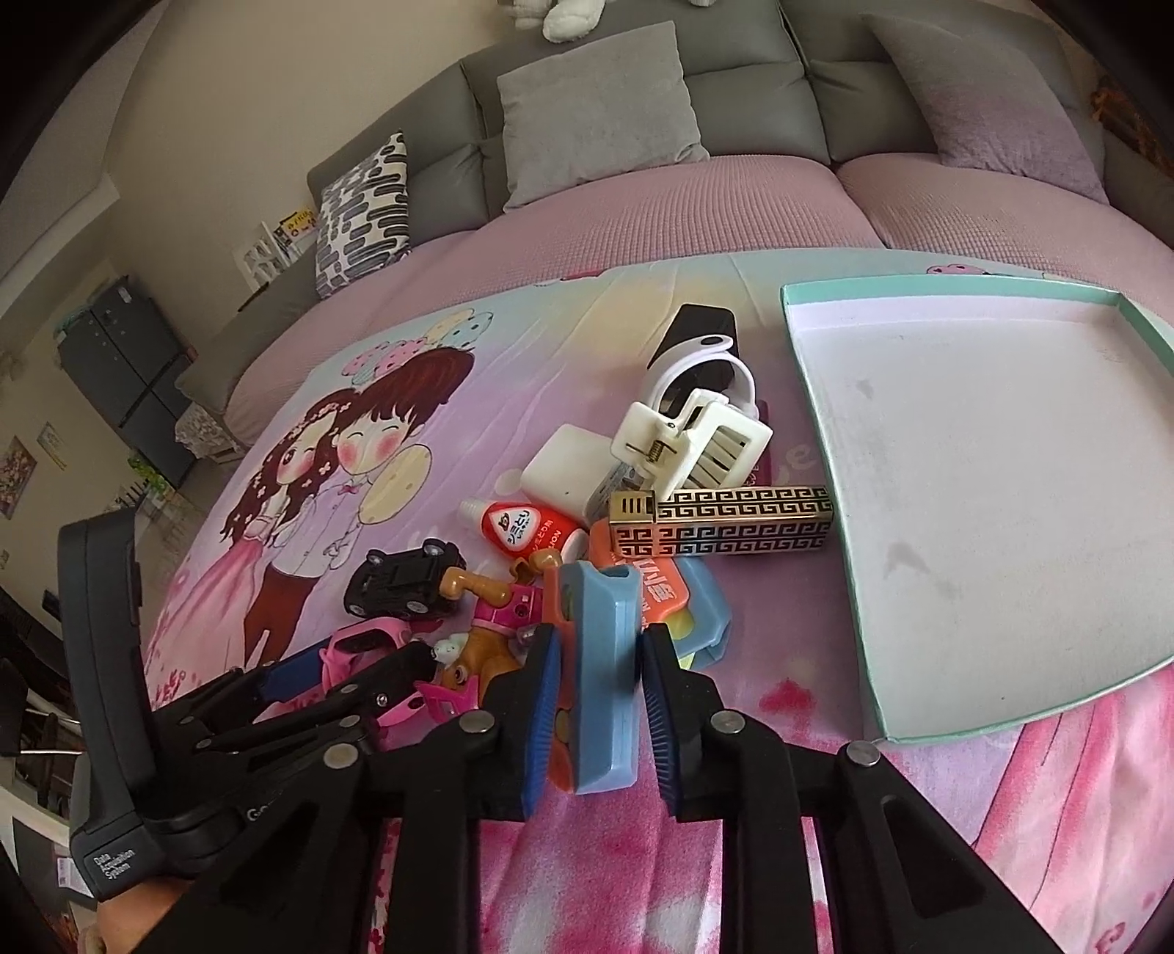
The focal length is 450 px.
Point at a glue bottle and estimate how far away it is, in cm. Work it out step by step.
Pixel: (515, 528)
Edge pixels: (520, 557), (526, 502)
Size in pixels = √((526 − 520)² + (557 − 502)²) = 55 px
Actual size ≈ 2.6 cm
Distance from the camera = focal length × actual size / size in pixels = 450 × 2.6 / 55 = 21.3 cm
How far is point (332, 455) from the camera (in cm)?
34.7
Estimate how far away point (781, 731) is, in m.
0.125
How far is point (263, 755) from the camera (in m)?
0.093
